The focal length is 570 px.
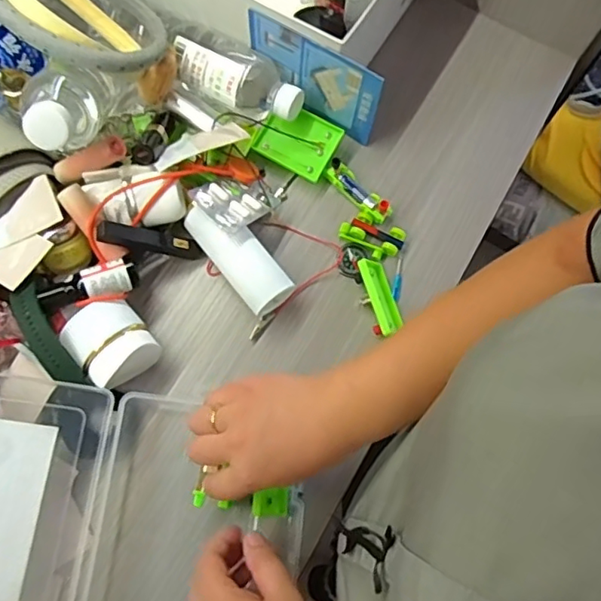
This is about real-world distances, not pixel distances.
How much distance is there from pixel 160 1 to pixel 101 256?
28.7 centimetres

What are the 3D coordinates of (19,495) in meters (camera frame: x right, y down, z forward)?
(-0.217, 0.151, 0.444)

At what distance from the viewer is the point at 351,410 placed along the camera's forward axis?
389mm

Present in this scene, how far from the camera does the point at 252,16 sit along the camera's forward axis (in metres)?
0.521

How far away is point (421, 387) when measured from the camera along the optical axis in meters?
0.375

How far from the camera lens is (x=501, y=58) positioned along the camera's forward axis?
641 millimetres

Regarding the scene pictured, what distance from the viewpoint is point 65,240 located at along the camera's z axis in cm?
49.5

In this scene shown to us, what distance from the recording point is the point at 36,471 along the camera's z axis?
0.450 meters

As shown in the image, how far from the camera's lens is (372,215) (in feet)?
1.831

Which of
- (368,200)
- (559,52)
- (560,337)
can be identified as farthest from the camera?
(559,52)

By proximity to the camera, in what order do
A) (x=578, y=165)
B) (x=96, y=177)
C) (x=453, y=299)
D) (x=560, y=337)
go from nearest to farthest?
(x=560, y=337) → (x=453, y=299) → (x=96, y=177) → (x=578, y=165)

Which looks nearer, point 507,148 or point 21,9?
point 21,9

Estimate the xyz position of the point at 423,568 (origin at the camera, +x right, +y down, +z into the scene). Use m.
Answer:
(0.053, 0.115, 0.246)

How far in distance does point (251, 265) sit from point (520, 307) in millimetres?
244

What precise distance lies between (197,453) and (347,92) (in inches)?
13.81

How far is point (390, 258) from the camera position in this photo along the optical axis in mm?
556

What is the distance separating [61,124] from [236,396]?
0.231 meters

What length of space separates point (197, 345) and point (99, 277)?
108mm

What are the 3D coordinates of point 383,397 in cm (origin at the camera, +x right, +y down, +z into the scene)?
(5.5, 6.4, 38.2)

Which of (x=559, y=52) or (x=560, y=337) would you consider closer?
(x=560, y=337)

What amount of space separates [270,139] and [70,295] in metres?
0.242

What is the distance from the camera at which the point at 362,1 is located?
1.824 ft
